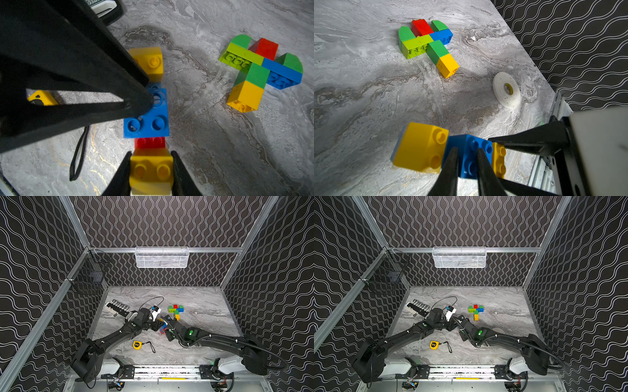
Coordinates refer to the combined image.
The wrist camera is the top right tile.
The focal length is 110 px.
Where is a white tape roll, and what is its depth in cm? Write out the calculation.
Pixel: (507, 90)
Endpoints: (497, 74), (515, 107)
Size in pixels = √((515 − 497)² + (107 − 74)²) = 38 px
Actual size ≈ 11.8 cm
Distance from the camera = focal length × actual size ÷ size in pixels = 110 × 11.8 ÷ 38 = 34.2 cm
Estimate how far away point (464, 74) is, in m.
0.30
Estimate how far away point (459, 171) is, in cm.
8.6
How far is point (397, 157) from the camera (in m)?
0.09
